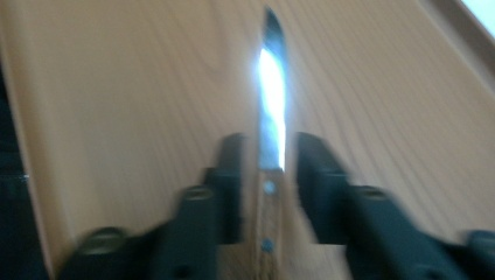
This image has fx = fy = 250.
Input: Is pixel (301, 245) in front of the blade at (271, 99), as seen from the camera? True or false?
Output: True.
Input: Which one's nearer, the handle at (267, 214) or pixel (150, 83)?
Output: handle at (267, 214)
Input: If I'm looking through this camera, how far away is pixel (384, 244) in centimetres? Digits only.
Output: 5.2
